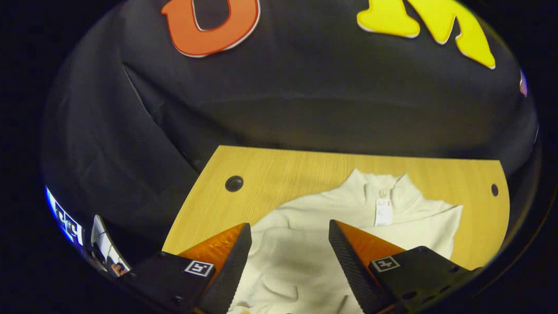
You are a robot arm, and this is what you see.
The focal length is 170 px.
I need to know: is the spot at 368,96 nearer the camera than the spot at 214,155 is? Yes or no?
Answer:
yes
How far do you reckon the spot at 360,82 is from the spot at 368,96?
Answer:
1.6 inches
Quick one: the spot at 191,51 or the spot at 173,163, which is farther out from the camera?
Answer:
the spot at 173,163
What's the distance from my viewpoint to the spot at 269,268?
Answer:
10.7 inches
